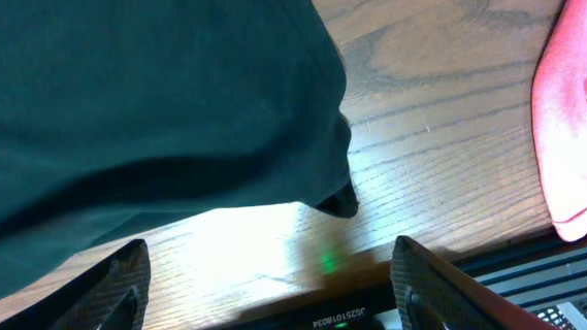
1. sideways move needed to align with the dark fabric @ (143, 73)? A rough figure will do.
My estimate is 8 centimetres to the left.
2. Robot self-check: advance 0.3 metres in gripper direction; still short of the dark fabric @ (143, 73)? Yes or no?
no
